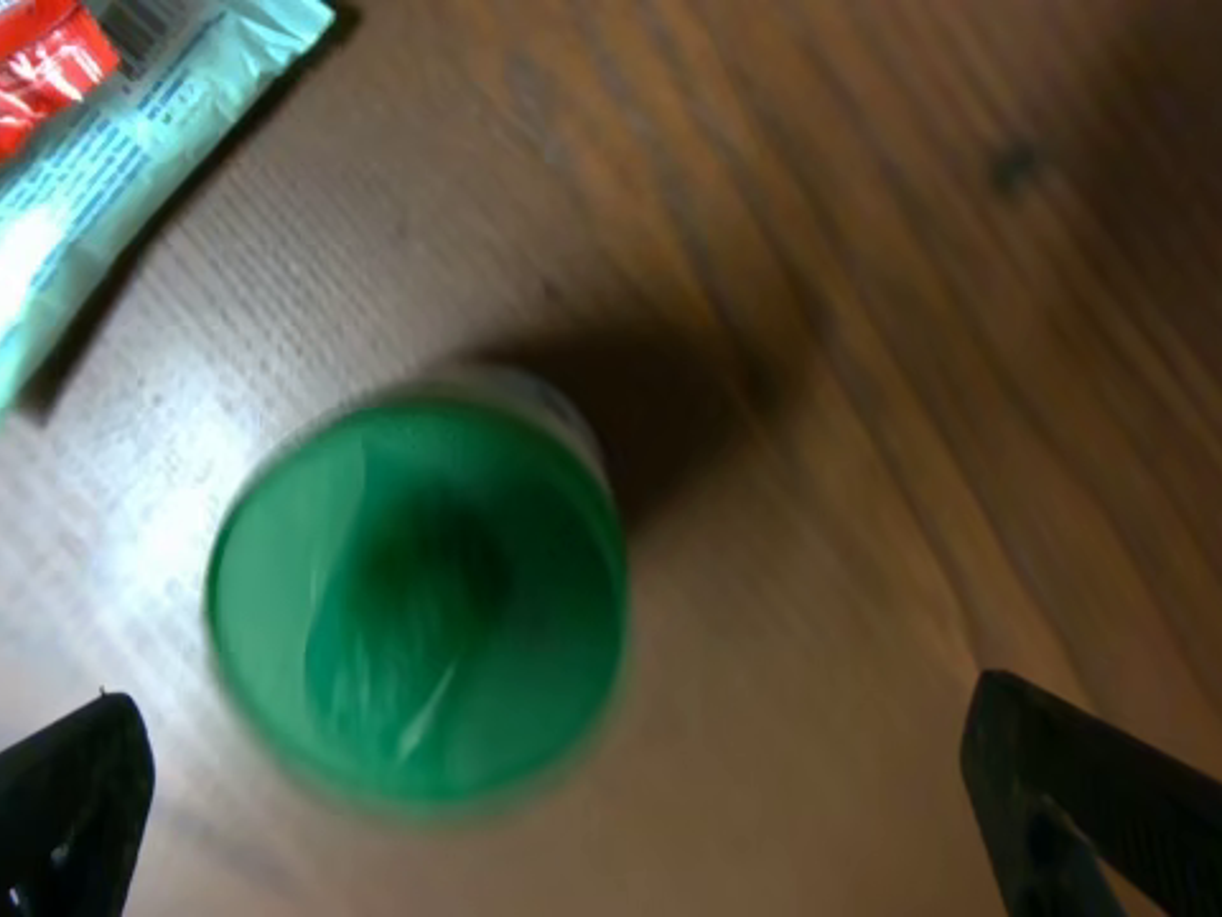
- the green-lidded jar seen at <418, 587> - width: 6 cm
